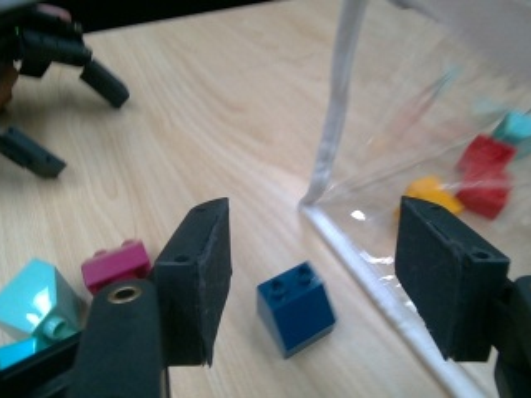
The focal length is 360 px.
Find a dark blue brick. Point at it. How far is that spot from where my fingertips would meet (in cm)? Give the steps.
Where the fingertips would meet: at (313, 220), depth: about 11.2 cm
Dark blue brick: at (296, 304), depth: about 17.9 cm
Ahead = object depth - fingertip depth = 17.9 - 11.2 = 6.7 cm
Right of the fingertips: about -0.3 cm
Down from the fingertips: about 4.6 cm
Total distance = sqrt(ahead^2 + right^2 + down^2) = sqrt(6.7^2 + (-0.3)^2 + 4.6^2) = 8.1 cm
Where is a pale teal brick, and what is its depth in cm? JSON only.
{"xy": [521, 128], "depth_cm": 28.6}
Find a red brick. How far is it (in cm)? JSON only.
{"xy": [487, 166], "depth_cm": 27.2}
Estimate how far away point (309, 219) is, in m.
0.250
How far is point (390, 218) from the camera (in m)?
0.256
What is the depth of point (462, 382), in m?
0.180
